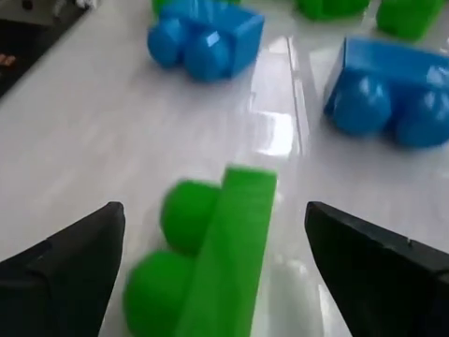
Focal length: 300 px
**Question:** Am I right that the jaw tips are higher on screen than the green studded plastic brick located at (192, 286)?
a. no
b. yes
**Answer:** b.

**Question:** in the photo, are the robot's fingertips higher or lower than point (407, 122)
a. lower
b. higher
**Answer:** a.

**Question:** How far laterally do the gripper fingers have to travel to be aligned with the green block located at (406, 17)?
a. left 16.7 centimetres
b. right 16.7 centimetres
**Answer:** b.

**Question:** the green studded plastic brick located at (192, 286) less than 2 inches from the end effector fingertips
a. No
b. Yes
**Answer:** b.

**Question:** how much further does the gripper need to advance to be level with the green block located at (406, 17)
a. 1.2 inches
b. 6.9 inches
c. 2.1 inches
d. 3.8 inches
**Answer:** b.

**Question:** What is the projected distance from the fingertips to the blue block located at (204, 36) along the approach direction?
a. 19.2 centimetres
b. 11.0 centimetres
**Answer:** b.

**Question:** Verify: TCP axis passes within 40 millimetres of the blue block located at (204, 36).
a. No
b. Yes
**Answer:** a.

